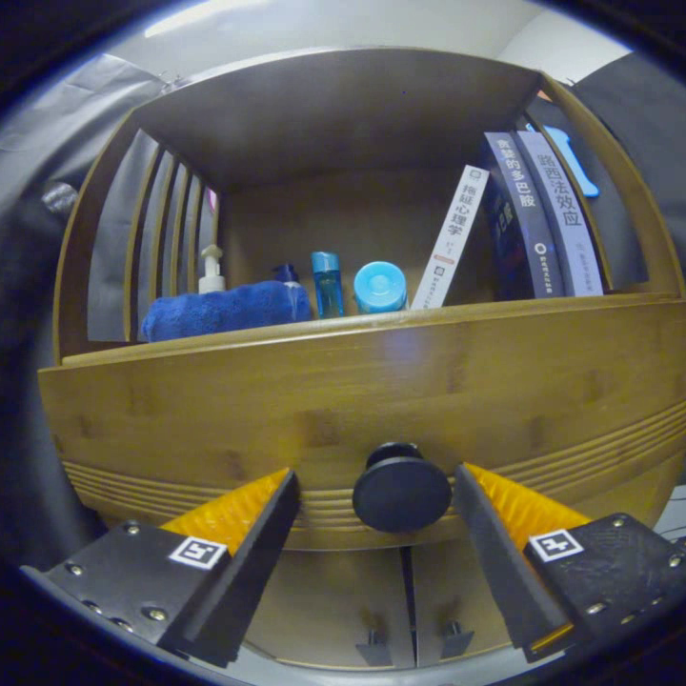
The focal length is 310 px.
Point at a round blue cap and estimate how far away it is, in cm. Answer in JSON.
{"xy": [381, 289], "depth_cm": 18.1}
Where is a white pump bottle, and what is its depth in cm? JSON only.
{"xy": [210, 272], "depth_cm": 42.9}
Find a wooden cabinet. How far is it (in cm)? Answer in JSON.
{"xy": [370, 380], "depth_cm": 15.8}
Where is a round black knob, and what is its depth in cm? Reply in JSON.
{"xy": [401, 489], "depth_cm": 13.0}
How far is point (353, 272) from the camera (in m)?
0.53
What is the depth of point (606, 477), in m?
0.16
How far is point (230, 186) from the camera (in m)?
0.49
